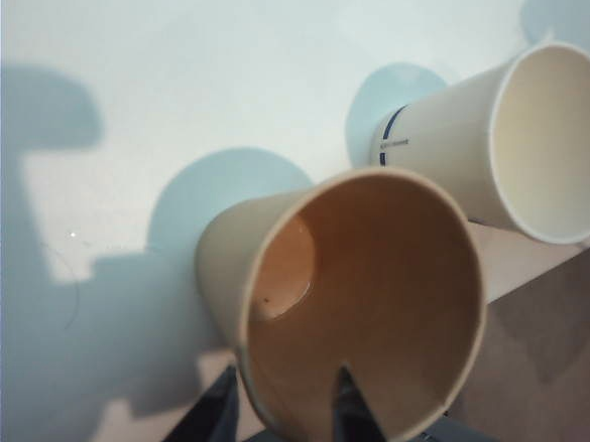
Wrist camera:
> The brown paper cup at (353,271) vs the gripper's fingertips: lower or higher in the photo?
In the photo, the brown paper cup at (353,271) appears higher than the gripper's fingertips.
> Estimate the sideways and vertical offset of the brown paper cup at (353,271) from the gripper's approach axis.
Move 0.7 in to the right and 1.4 in down.
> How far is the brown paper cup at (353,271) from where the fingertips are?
It measures 3.7 in.
